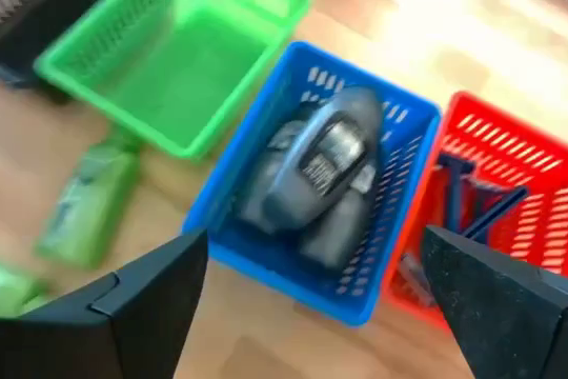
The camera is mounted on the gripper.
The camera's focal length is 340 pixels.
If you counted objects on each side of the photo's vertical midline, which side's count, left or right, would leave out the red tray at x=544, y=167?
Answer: left
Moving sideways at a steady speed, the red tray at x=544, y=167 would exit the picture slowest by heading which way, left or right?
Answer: left
